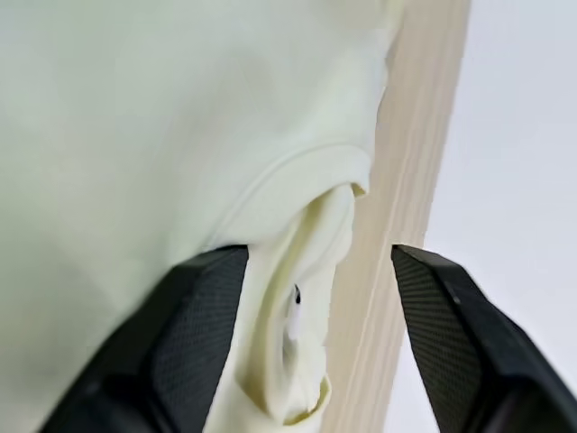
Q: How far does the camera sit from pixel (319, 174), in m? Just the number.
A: 0.115
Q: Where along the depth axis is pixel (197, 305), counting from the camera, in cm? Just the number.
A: 6.5
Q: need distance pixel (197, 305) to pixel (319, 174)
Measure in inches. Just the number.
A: 2.9
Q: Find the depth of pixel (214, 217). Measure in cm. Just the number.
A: 8.9
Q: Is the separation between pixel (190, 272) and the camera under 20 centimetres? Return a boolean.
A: true
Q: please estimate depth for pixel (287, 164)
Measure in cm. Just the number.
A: 10.5
